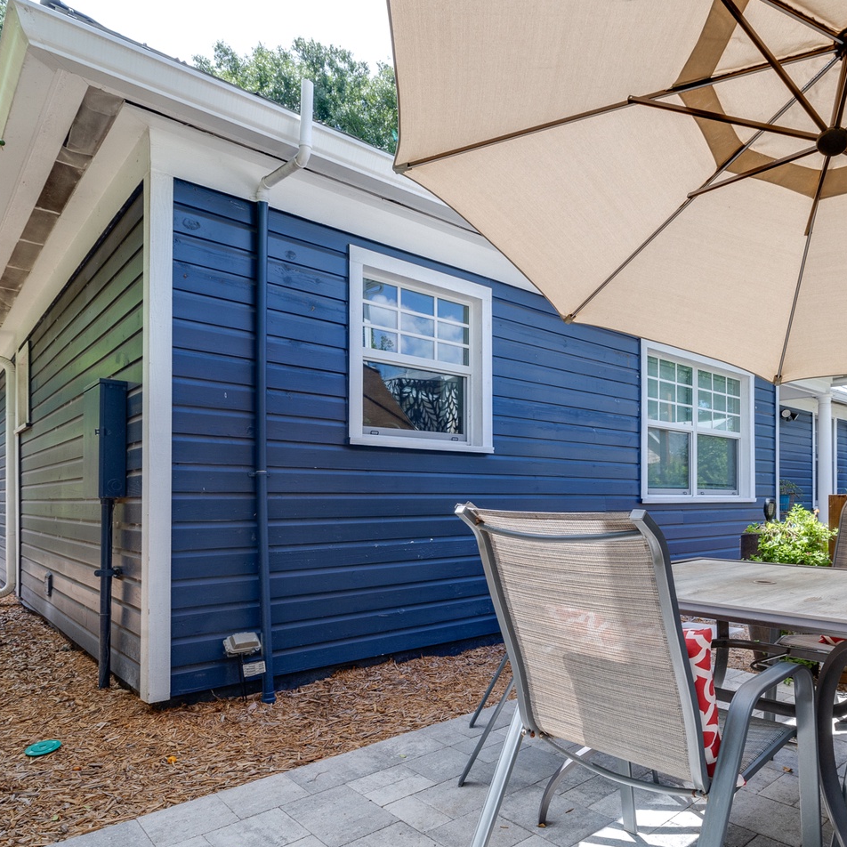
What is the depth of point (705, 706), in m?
1.438
